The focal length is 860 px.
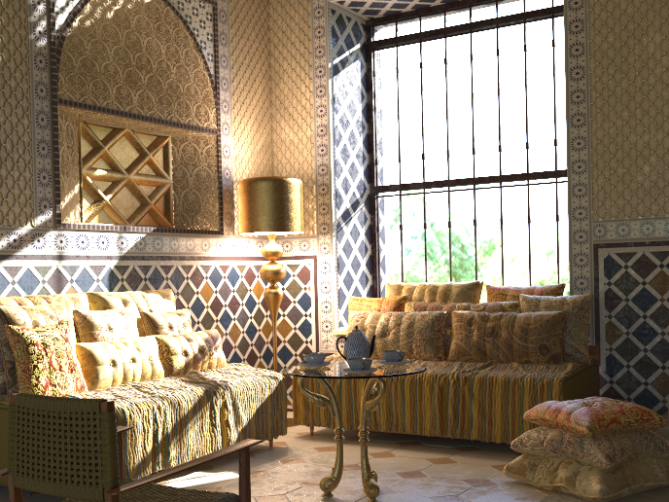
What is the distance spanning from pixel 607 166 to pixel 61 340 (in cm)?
551

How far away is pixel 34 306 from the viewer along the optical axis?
7150 mm

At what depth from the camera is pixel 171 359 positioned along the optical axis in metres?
7.94

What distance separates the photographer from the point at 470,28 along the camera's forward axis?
10548 millimetres

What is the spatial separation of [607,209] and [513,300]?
1.29m

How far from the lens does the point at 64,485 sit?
3.54 m

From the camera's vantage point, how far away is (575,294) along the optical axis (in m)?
8.90

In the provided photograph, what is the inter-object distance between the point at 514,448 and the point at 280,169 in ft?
16.9

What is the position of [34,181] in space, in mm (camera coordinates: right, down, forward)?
(-2673, -619, 7615)

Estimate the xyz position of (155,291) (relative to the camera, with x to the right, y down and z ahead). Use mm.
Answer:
(-1838, 414, 8744)

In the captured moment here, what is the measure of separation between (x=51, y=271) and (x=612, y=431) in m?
4.96

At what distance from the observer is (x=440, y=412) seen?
815 centimetres

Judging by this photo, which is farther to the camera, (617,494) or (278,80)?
(278,80)

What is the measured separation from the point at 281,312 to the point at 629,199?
4.34m

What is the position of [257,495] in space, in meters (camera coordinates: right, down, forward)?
(-0.60, 1.90, 6.58)

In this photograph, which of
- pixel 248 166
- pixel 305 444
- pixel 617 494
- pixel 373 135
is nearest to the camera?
pixel 617 494

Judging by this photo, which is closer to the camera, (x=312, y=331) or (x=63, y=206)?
(x=63, y=206)

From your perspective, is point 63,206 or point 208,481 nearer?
point 208,481

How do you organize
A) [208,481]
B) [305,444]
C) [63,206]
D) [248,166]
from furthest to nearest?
[248,166] > [305,444] > [63,206] > [208,481]

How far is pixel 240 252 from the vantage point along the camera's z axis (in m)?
10.2

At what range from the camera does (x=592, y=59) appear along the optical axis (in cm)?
885

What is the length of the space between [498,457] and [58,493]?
507cm

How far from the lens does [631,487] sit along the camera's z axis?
6.31 m
